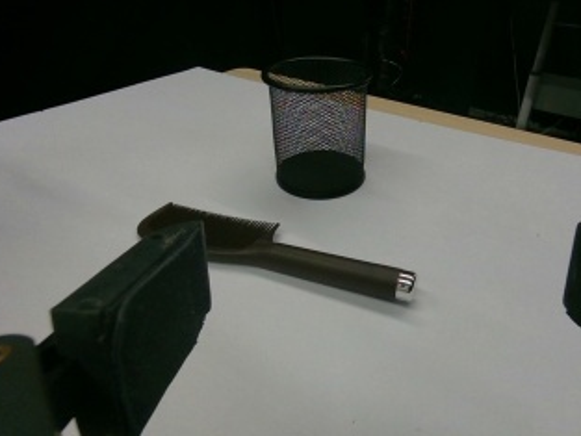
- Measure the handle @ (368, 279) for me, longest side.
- 4.4 inches
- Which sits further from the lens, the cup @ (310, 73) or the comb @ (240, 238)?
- The cup
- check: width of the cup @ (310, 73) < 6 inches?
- Yes
